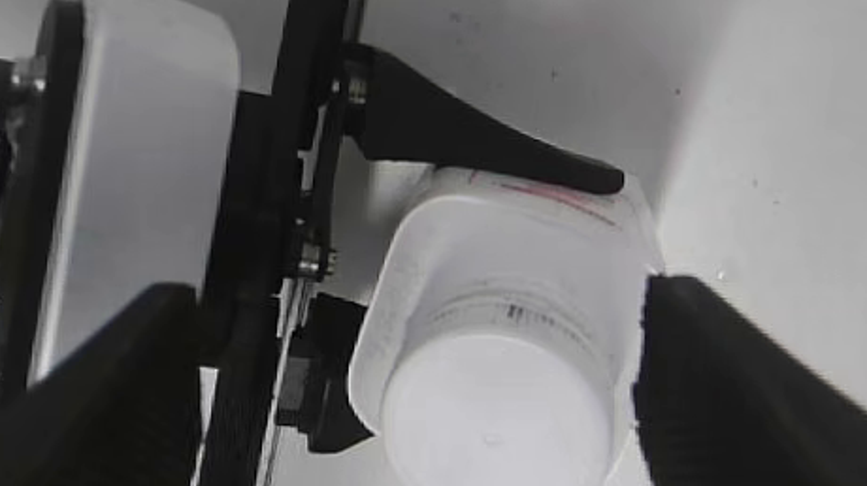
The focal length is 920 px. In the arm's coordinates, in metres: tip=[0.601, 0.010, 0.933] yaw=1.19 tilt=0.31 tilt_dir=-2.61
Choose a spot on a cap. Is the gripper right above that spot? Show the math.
Cap: at (498, 428)
Going straight down, the gripper lands at: (490, 215)
Offset right in the image ≈ 0.007 m
Offset up in the image ≈ -0.026 m
Image right, in the arm's axes = (cos(yaw), sin(yaw)) = (cos(1.19), sin(1.19)) = (0.372, 0.928)
Image up, in the arm's axes = (-sin(yaw), cos(yaw)) = (-0.928, 0.372)
Move = offset right * image right + offset up * image up = 0.007 * (0.372, 0.928) + (-0.026) * (-0.928, 0.372) = (0.027, -0.003) m
Goal = tip + move = (0.601, 0.010) + (0.027, -0.003) = (0.628, 0.007) m
Distance to move = sqrt(0.027^2 + (-0.003)^2) = 0.027 m
Lined up (within 0.02 m)? 0.027 >= 0.02, so no
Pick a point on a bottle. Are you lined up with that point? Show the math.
Bottle: at (530, 255)
Going straight down, the gripper lands at: (490, 215)
Offset right in the image ≈ 0.009 m
Offset up in the image ≈ -0.006 m
Image right, in the arm's axes = (cos(yaw), sin(yaw)) = (cos(1.19), sin(1.19)) = (0.372, 0.928)
Image up, in the arm's axes = (-sin(yaw), cos(yaw)) = (-0.928, 0.372)
Move = offset right * image right + offset up * image up = 0.009 * (0.372, 0.928) + (-0.006) * (-0.928, 0.372) = (0.009, 0.006) m
Goal = tip + move = (0.601, 0.010) + (0.009, 0.006) = (0.610, 0.016) m
Distance to move = sqrt(0.009^2 + 0.006^2) = 0.011 m
Lined up (within 0.02 m)? 0.011 < 0.02, so yes
